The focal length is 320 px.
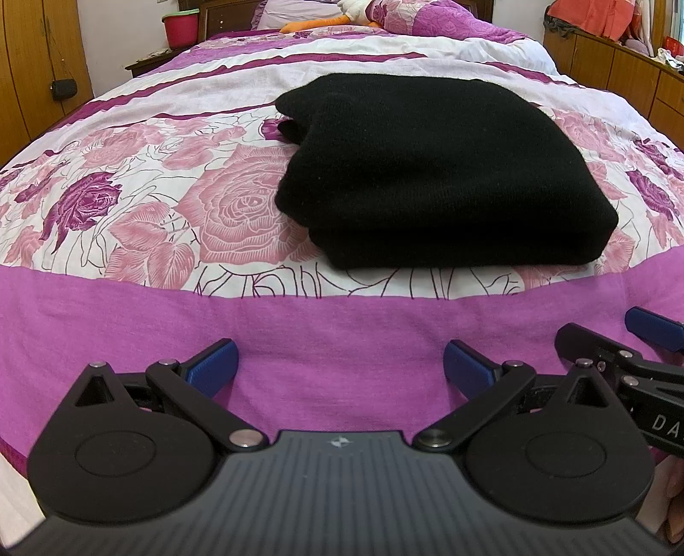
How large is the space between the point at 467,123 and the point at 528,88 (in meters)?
0.36

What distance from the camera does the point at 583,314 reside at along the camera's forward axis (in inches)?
5.71

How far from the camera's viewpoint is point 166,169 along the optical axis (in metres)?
0.23

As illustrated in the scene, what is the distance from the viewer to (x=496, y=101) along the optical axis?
0.18m

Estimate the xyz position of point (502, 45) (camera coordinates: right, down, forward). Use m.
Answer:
(0.453, -0.632, 0.651)

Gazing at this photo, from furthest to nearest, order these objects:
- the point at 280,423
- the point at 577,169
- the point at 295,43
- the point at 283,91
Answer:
the point at 295,43, the point at 283,91, the point at 577,169, the point at 280,423

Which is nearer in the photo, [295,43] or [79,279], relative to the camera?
[79,279]

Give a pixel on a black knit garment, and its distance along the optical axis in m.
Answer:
(432,171), 0.142 m

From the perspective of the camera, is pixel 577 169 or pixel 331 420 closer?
pixel 331 420

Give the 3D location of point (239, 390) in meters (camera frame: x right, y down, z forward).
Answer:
(-0.044, 0.052, 0.125)

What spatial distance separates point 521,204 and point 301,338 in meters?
0.12

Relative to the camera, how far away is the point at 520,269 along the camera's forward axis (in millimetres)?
158

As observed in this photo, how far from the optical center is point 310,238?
0.17 meters

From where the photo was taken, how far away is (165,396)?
0.07m

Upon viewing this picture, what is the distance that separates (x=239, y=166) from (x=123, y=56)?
8.355ft

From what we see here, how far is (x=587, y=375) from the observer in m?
0.07

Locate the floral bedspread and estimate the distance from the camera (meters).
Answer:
(171,214), 0.190 meters

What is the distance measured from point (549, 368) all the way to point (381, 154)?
131 millimetres

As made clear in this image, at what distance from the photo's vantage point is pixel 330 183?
138 mm
